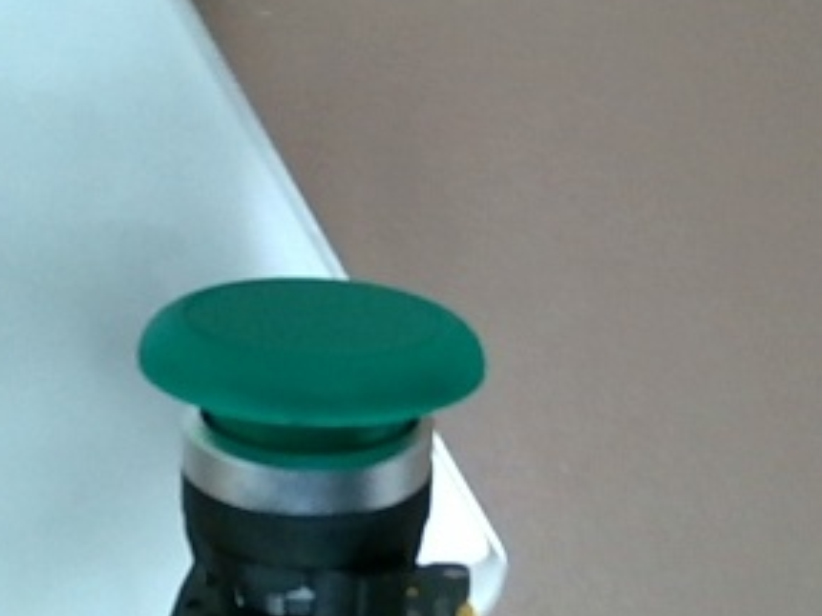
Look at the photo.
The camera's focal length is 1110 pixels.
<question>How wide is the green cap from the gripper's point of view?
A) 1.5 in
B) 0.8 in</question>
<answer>A</answer>
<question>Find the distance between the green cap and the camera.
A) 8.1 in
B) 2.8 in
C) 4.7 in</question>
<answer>C</answer>
